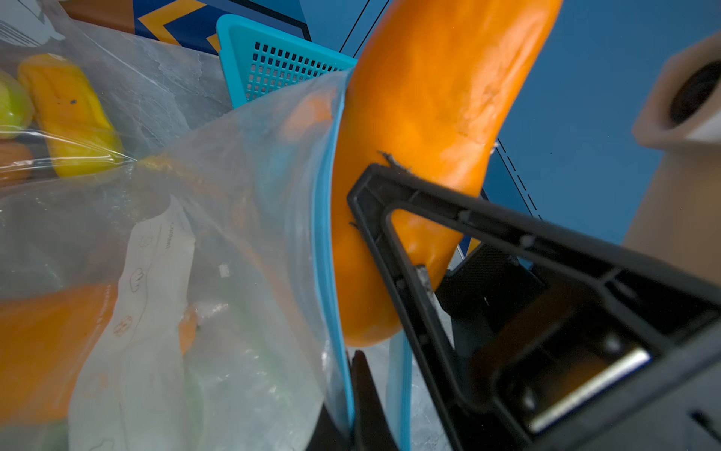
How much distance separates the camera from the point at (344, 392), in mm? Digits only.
72
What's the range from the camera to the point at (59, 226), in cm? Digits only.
22.7
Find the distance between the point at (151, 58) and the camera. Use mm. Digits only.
334
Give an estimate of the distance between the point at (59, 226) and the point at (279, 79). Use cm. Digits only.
29.5
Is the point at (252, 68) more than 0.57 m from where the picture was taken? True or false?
false
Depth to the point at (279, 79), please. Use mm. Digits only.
375
